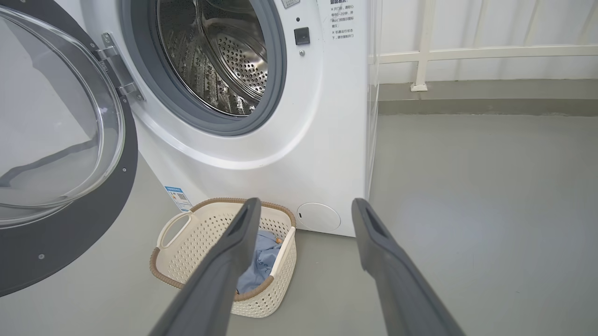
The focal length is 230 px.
The point at column 280, row 22 and the point at column 388, row 177 differ in depth, and the closer of them is the point at column 280, row 22.
From the viewpoint of this photo, the point at column 522, row 285 is 41 cm away.
From the lens, the point at column 415, row 223 is about 57 cm away.
Of the point at column 344, row 61 and the point at column 218, row 144, the lower depth value goes to the point at column 344, row 61.
